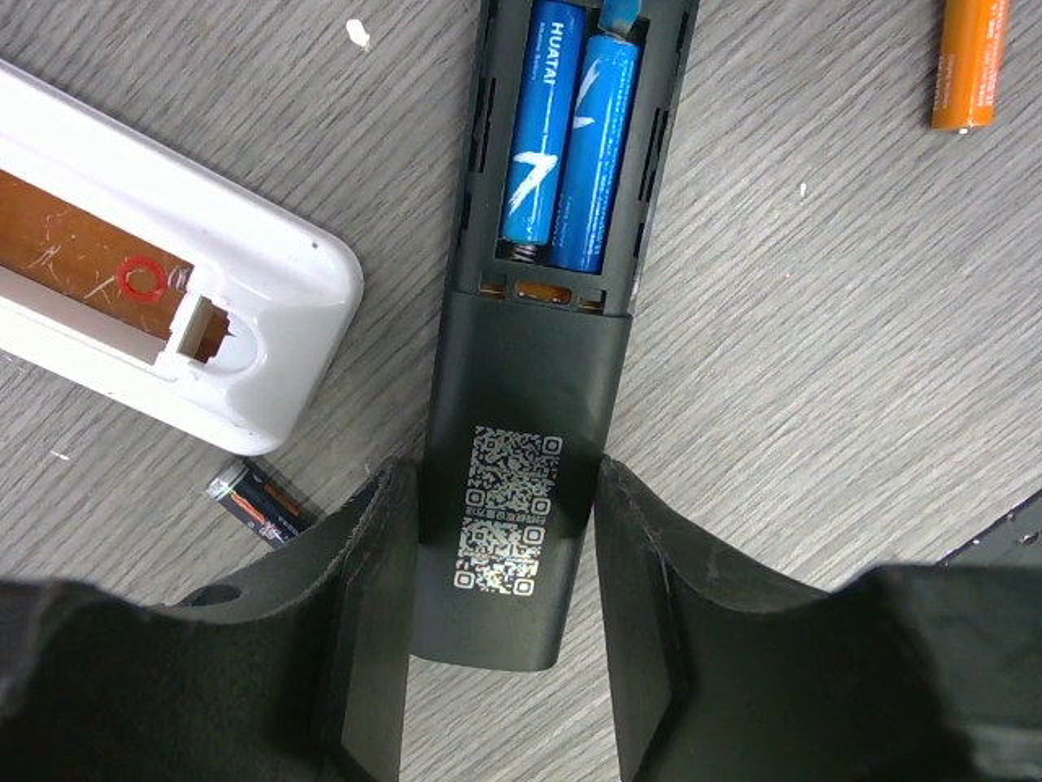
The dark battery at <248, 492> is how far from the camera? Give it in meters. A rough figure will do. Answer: 0.14 meters
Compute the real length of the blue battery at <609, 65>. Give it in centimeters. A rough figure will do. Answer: 4 centimeters
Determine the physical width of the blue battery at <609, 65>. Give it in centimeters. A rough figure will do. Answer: 1 centimeter
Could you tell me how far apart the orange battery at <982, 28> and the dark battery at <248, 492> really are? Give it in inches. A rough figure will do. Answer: 7 inches
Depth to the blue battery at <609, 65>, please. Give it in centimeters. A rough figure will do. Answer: 12 centimeters
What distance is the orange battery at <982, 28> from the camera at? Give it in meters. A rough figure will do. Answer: 0.12 meters
